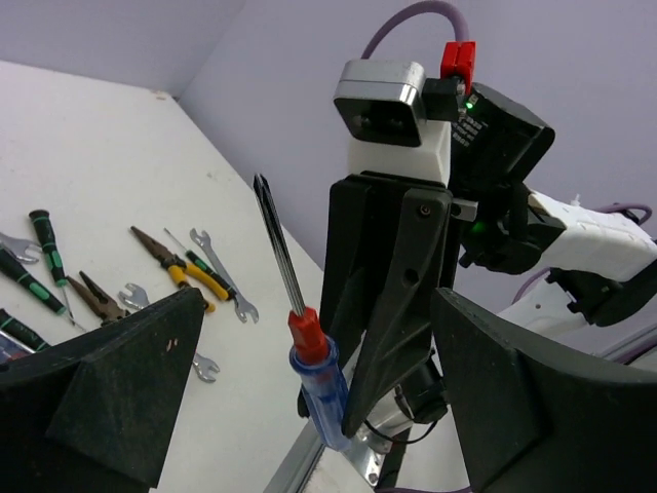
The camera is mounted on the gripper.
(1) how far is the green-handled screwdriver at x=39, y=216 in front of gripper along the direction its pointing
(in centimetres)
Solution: 22.9
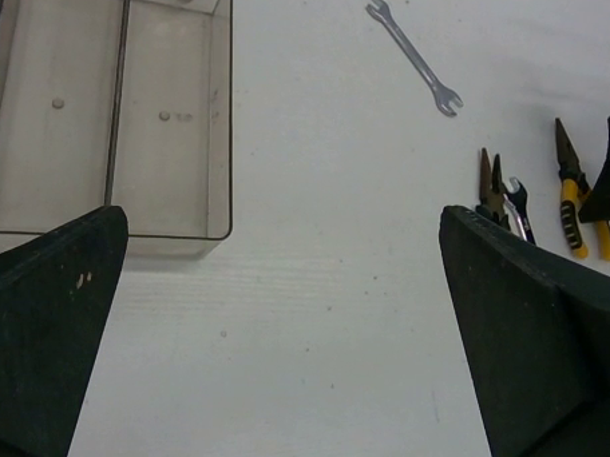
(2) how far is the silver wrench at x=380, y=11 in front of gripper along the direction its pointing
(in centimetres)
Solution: 38.4
